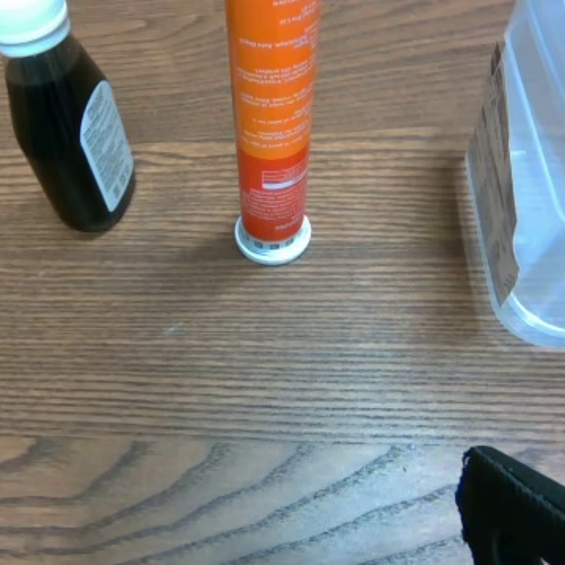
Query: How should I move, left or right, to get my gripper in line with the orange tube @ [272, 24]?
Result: Right.
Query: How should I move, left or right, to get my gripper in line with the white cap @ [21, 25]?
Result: Left.
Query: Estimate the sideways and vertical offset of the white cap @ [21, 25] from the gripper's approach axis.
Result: Left 6.3 centimeters; up 7.5 centimeters.
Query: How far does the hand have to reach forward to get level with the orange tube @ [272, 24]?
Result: 8.3 centimeters.
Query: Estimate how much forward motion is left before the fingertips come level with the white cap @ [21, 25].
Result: 11.8 centimeters.
